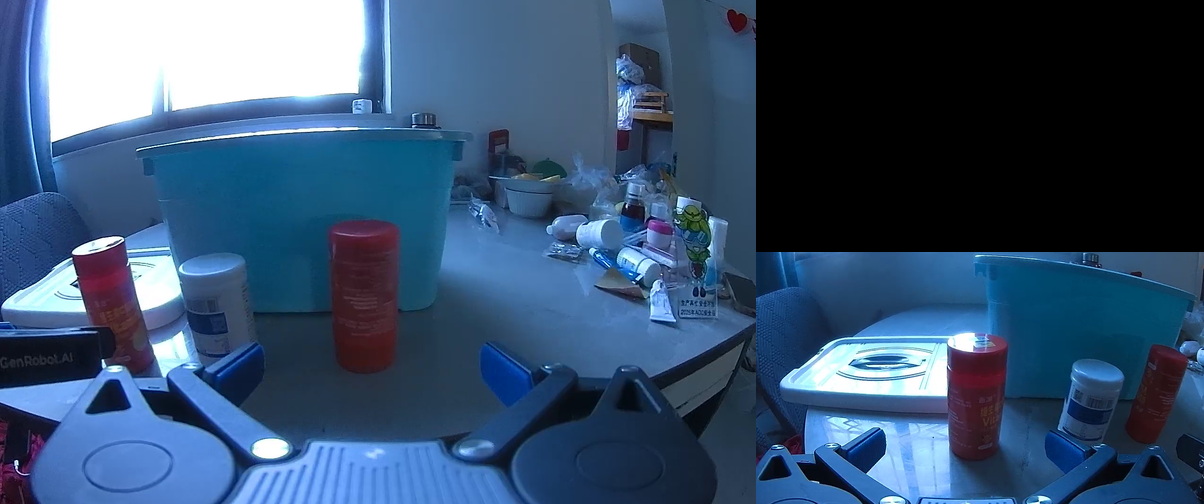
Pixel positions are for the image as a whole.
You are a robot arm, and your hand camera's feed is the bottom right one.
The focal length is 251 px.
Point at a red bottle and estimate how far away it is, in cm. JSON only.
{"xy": [975, 397], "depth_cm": 19.2}
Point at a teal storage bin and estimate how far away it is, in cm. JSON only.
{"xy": [1079, 327], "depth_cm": 25.6}
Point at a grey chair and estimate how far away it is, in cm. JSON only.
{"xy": [778, 334], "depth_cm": 62.3}
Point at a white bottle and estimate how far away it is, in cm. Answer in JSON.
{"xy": [1091, 399], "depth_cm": 18.1}
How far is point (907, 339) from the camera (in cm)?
46.8
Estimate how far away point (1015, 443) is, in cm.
24.4
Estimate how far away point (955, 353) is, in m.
0.184
